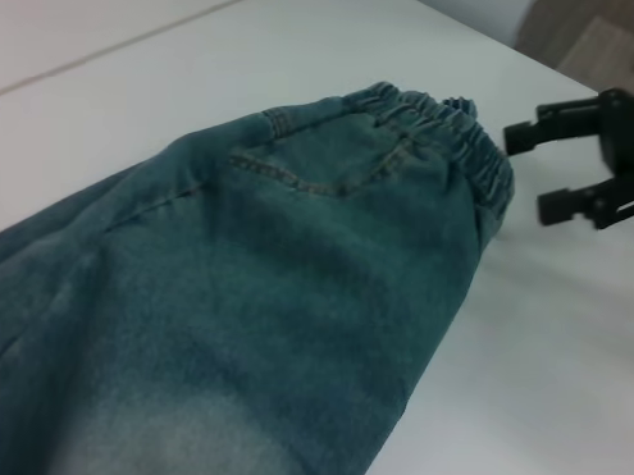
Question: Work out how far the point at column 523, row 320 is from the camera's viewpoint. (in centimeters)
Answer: Approximately 44.6 cm.

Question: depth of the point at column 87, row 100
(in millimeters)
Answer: It's 483 mm away.

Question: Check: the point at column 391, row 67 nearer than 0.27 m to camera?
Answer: No

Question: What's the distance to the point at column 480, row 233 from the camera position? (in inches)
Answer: Roughly 18.9 in.

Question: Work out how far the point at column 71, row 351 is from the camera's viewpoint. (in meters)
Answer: Approximately 0.329 m.

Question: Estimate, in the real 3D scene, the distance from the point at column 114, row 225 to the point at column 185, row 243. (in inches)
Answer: It's about 1.4 in.

